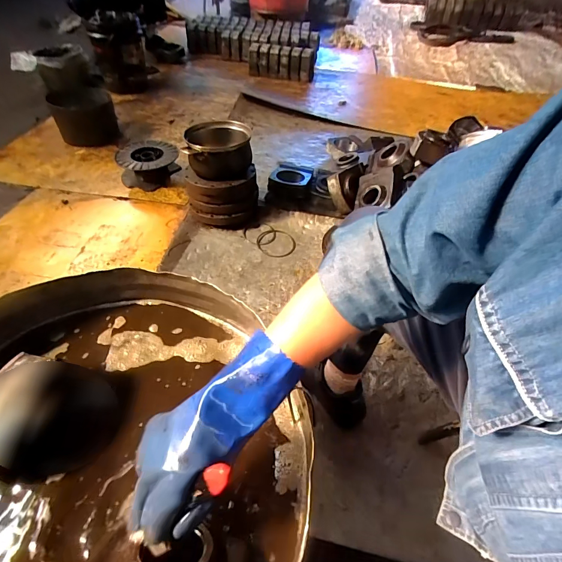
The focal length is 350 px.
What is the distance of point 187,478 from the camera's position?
332 mm

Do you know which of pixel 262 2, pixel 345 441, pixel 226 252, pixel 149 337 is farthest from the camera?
pixel 262 2

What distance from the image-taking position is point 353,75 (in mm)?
2178

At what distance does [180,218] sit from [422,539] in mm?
1155

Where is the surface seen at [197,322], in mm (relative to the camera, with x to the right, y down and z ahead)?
(-154, 76, 639)

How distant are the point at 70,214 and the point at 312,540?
1.307 m

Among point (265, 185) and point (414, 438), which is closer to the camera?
point (414, 438)

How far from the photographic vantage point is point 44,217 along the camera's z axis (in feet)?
4.317

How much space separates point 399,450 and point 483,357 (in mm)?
652

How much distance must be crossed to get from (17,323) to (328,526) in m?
0.675

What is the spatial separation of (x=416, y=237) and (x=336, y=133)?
1.488 meters

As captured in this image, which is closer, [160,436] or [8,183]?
[160,436]

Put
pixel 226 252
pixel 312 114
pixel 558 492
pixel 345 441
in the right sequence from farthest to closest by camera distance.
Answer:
pixel 312 114
pixel 226 252
pixel 345 441
pixel 558 492

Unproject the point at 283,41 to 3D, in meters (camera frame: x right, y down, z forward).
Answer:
(0.016, -1.439, 2.088)

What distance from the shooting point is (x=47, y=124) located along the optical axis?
5.763 ft

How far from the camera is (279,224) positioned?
1238 mm

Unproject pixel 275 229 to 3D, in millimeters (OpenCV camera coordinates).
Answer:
(-20, -181, 1232)

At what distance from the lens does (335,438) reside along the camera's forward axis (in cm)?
77.5

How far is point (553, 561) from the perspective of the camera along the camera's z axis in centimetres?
22.3

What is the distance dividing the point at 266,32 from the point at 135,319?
218.9 centimetres

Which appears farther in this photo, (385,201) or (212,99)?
(212,99)

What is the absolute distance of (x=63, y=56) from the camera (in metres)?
2.169

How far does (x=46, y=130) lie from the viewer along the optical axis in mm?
1747
